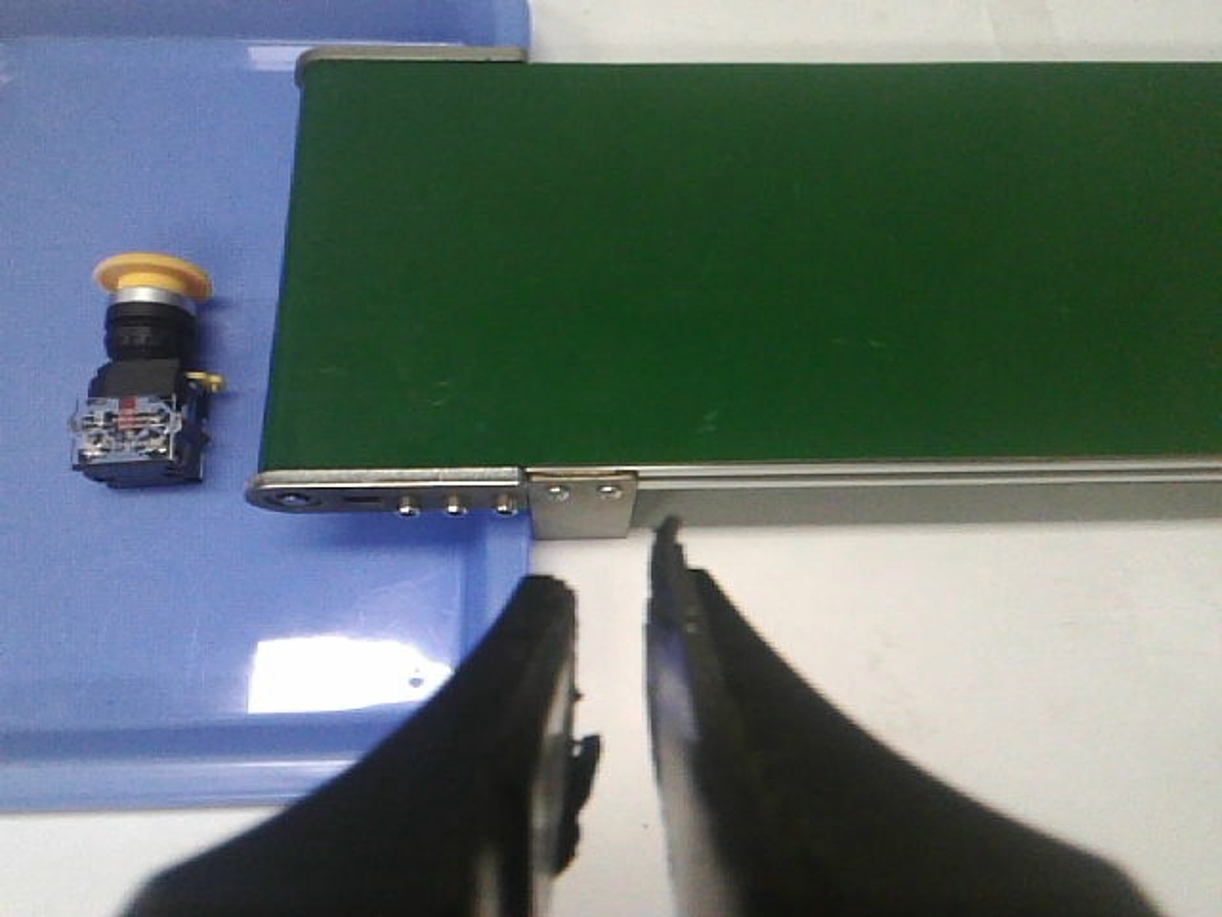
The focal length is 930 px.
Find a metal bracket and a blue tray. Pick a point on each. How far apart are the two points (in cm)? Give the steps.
Metal bracket: at (575, 501), depth ~ 29.3 cm
Blue tray: at (205, 648), depth ~ 31.4 cm
Gap in the image plane ~ 13.4 cm
Depth gap = 31.4 - 29.3 = 2.1 cm
Distance = sqrt(gap in the image plane**2 + depth gap**2) = sqrt(13.4**2 + 2.1**2) = 13.6 cm
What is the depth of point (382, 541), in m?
0.330
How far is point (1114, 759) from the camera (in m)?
0.323
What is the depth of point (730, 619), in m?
0.101
